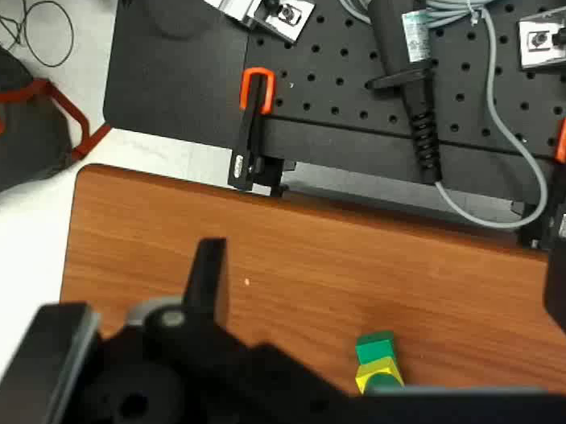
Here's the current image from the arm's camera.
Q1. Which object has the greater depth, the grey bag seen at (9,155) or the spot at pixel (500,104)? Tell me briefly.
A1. That's the grey bag seen at (9,155).

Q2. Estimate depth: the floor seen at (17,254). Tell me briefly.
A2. Close to 146.7 cm.

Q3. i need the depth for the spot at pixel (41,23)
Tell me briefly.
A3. 139.8 cm.

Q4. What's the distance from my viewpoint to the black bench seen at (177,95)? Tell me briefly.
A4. Its depth is about 57.2 cm.

